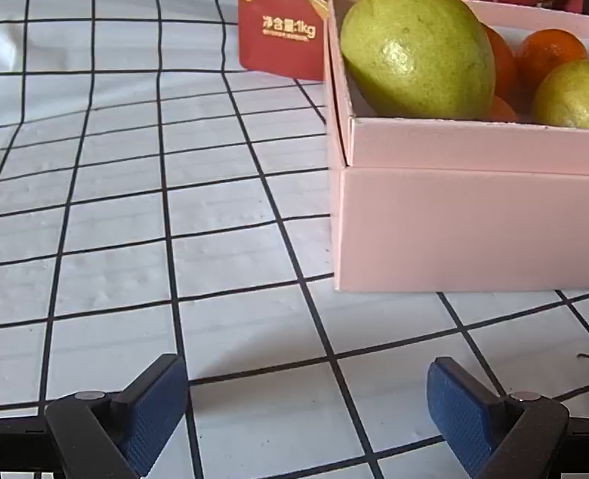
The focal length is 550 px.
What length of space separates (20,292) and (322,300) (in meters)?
0.119

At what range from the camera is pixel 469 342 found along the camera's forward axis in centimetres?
18.2

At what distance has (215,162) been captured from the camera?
0.928 feet

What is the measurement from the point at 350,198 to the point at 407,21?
0.072 m

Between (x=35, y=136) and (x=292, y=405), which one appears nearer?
(x=292, y=405)

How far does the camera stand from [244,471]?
0.144m

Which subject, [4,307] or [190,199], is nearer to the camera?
[4,307]

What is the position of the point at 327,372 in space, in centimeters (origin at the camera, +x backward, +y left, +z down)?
(-17.3, -1.0, 4.2)

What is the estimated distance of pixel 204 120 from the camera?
1.063 ft

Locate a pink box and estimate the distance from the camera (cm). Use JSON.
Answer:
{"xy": [556, 227], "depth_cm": 18.2}

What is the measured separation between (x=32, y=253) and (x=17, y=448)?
155 millimetres

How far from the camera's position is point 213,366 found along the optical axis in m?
0.175

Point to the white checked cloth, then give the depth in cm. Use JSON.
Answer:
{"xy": [7, 193], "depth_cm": 26.2}

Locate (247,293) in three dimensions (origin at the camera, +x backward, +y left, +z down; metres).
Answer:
(-0.203, 0.017, 0.020)

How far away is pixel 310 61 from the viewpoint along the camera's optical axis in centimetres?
36.7

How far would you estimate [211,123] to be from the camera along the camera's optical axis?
321mm

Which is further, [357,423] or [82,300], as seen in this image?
[82,300]

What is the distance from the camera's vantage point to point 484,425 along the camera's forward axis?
10.2 centimetres
